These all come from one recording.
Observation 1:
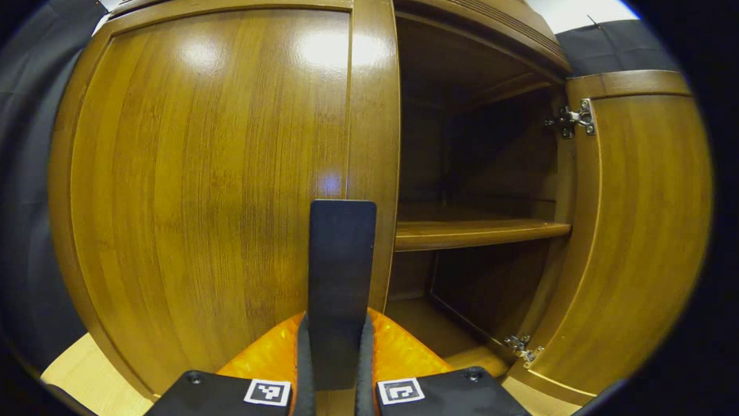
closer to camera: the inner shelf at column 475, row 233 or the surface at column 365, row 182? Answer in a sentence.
Depth-wise, of the inner shelf at column 475, row 233 and the surface at column 365, row 182, the nearer is the surface at column 365, row 182.
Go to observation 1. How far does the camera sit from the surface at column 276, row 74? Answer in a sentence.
The distance from the camera to the surface at column 276, row 74 is 5.2 inches.
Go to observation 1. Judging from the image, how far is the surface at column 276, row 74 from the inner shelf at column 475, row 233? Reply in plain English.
Straight-line distance, the surface at column 276, row 74 to the inner shelf at column 475, row 233: 8.1 inches.
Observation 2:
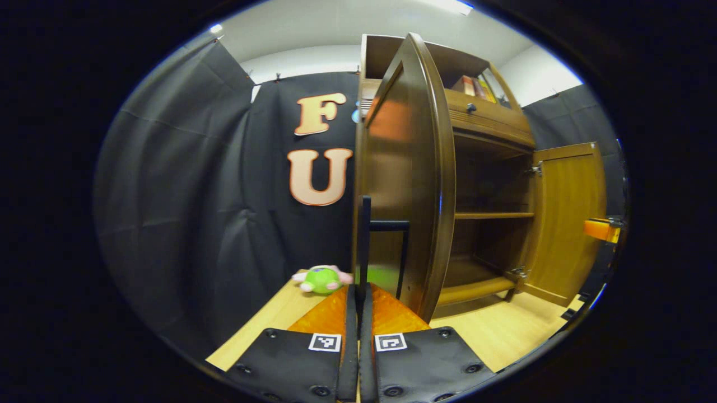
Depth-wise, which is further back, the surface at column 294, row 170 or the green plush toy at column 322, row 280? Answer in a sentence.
Of the pair the surface at column 294, row 170 and the green plush toy at column 322, row 280, the one farther out is the surface at column 294, row 170.
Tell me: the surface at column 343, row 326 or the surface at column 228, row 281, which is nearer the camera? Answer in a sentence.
Between the surface at column 343, row 326 and the surface at column 228, row 281, the one that comes first in depth is the surface at column 343, row 326.
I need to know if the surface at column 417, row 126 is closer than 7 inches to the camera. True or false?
True.
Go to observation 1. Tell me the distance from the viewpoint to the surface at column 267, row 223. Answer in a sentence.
The surface at column 267, row 223 lies at roughly 5.7 inches from the camera.
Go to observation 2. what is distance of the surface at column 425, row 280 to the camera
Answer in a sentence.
The distance from the camera to the surface at column 425, row 280 comes out to 4.7 inches.
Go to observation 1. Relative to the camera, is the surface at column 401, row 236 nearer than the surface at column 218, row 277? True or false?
False.
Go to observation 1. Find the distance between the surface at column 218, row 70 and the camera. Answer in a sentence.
Seen from the camera, the surface at column 218, row 70 lies at a depth of 4.7 inches.
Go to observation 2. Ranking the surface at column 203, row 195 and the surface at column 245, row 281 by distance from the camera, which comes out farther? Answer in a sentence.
Between the surface at column 203, row 195 and the surface at column 245, row 281, the one lying at greater depth is the surface at column 245, row 281.
